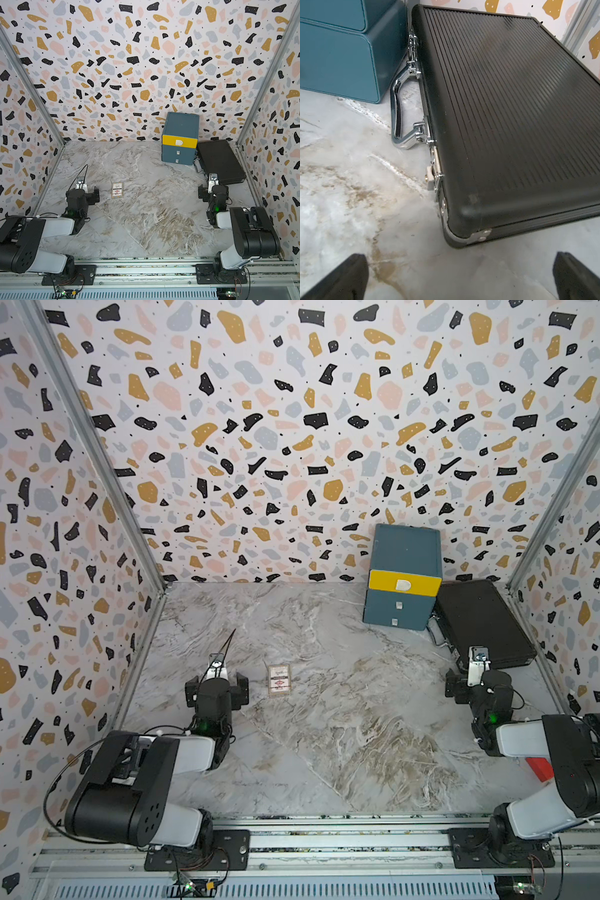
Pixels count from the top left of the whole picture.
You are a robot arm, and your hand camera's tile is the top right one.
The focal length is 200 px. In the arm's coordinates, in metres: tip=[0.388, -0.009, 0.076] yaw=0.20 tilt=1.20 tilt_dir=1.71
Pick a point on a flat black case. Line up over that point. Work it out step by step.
Flat black case: at (535, 112)
Going straight down, the gripper lands at: (450, 287)
Gap right in the picture ≈ 0.063 m
Gap up in the picture ≈ 0.113 m
Picture right, in the arm's axes = (cos(yaw), sin(yaw)) = (cos(0.20), sin(0.20)) = (0.980, 0.199)
Picture up, in the arm's axes = (-sin(yaw), cos(yaw)) = (-0.199, 0.980)
Move = gap right · picture right + gap up · picture up = 0.063 · (0.980, 0.199) + 0.113 · (-0.199, 0.980) = (0.039, 0.123) m
Goal = tip + move = (0.388, -0.009) + (0.039, 0.123) = (0.427, 0.114) m
Distance to move = √(0.039² + 0.123²) = 0.129 m
Lined up already (within 0.02 m)? 0.129 ≥ 0.02, so no
